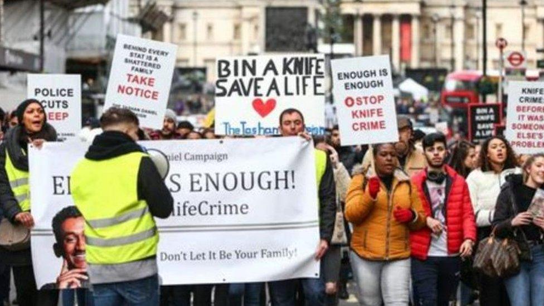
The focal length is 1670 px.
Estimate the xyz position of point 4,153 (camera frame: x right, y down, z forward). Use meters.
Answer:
(-1.91, 0.00, 11.97)

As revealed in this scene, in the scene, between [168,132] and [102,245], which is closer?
[102,245]

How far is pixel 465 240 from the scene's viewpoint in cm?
1173

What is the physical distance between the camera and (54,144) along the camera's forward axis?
38.3 ft

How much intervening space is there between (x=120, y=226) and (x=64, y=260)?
2.36 meters

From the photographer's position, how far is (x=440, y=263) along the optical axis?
38.9 feet

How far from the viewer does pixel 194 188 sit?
11.7 m

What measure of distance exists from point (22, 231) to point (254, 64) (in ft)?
8.79

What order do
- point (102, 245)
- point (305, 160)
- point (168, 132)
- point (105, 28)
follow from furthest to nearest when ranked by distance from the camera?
point (105, 28), point (168, 132), point (305, 160), point (102, 245)

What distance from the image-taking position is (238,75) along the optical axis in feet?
45.1

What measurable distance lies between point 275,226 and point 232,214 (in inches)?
12.4

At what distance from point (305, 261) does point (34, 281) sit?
2.02 meters

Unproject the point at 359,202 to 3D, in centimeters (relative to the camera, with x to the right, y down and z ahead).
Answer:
(59, 34, 1130)

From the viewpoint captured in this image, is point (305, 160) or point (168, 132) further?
point (168, 132)

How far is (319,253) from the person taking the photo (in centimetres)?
1139

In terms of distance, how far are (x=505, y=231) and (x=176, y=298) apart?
2.62 metres

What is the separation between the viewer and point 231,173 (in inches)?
460

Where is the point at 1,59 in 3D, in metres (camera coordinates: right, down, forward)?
(-6.56, -2.26, 40.59)

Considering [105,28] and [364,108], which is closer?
[364,108]

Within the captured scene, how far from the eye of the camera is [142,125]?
42.2 feet

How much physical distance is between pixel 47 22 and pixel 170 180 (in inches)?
1937

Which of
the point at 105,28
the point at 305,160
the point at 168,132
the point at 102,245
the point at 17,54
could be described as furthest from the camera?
the point at 105,28

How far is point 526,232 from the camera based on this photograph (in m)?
11.6
